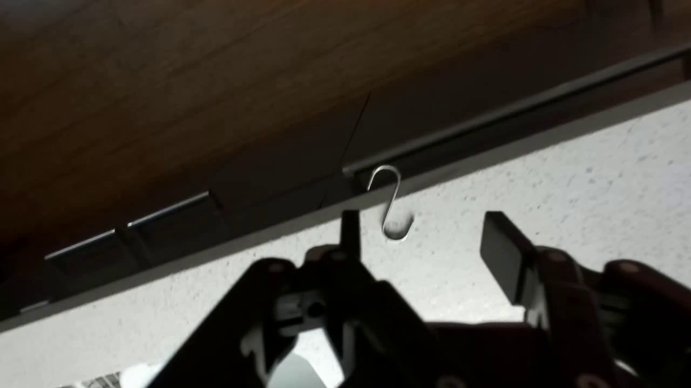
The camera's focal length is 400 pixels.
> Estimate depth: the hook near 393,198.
Depth: 35 centimetres.
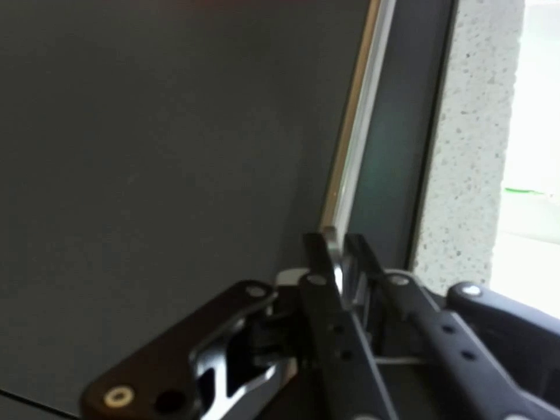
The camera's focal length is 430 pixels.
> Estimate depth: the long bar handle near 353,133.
Depth: 21 centimetres.
